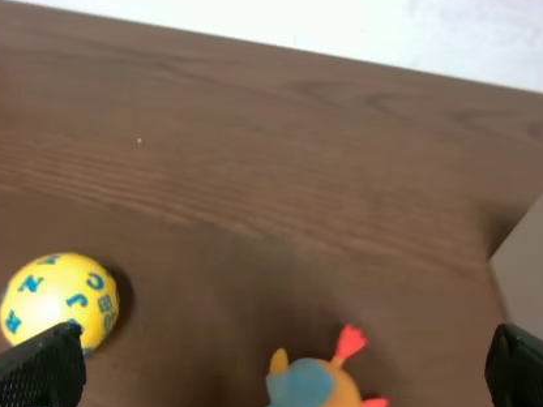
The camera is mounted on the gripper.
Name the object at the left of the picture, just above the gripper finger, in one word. Ball
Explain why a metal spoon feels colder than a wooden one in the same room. Metal conducts heat away from your hand faster than wood does.
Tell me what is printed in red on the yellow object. The printed letters are blue, not red.
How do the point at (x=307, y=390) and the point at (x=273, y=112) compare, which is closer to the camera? point at (x=307, y=390)
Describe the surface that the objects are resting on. The objects are on a dark brown surface with a wood grain.
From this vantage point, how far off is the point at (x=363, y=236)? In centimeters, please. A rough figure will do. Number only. 37
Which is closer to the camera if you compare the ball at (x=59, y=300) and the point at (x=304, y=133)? ball at (x=59, y=300)
